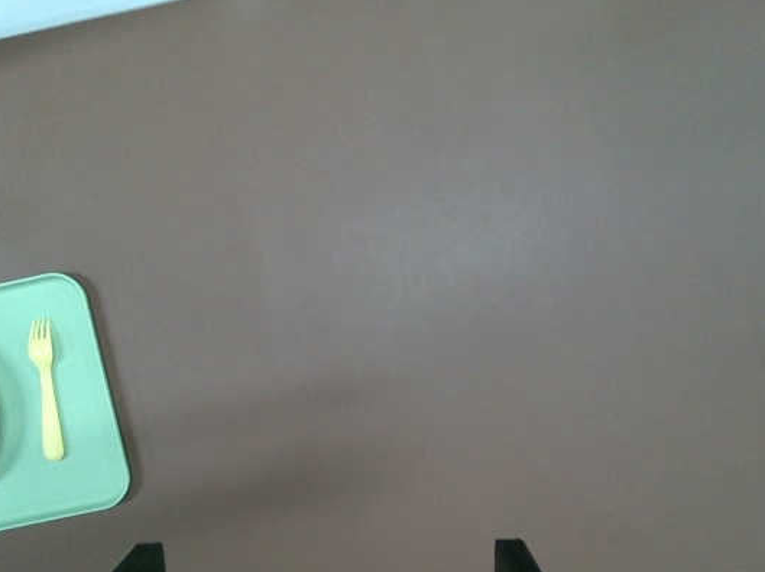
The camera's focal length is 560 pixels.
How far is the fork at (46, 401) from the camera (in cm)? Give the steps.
Real span ≈ 15.7 cm
Opposite edges: (38, 320), (52, 460)
Span in pixels = √((52 − 38)² + (460 − 320)²) = 141 px
Distance = focal length × real span ÷ span in pixels = 560 × 15.7 ÷ 141 = 62.4 cm
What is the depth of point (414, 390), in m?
0.618
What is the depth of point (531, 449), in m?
0.621
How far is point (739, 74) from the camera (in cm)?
58.9
